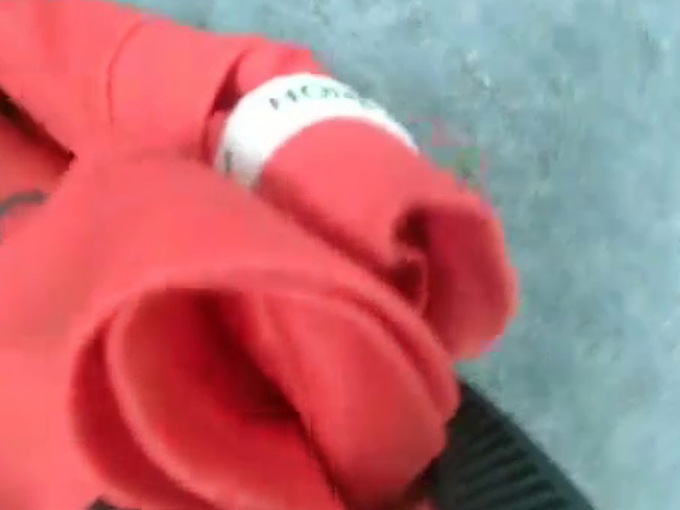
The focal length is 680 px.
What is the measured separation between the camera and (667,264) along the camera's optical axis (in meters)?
0.200

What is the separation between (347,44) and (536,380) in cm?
10.6

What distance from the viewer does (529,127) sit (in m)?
0.178

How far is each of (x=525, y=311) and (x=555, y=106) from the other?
56 mm

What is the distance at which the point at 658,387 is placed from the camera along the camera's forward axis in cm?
20.7

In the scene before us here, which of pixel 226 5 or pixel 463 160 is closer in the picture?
pixel 226 5

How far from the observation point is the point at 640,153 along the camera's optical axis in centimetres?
19.1

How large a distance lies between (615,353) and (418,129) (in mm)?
93

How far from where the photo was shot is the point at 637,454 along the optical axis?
0.684 ft

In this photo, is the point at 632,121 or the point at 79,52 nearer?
the point at 79,52

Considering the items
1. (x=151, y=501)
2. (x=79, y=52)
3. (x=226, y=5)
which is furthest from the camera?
(x=226, y=5)

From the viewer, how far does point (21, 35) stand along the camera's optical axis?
0.417ft

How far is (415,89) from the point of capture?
0.166 metres

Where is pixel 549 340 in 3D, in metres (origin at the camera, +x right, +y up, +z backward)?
(0.060, -0.024, -0.191)

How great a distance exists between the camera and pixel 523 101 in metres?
0.176

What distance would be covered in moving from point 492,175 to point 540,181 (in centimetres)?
1.5

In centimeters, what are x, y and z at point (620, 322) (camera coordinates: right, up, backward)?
(8.3, -2.0, -19.8)
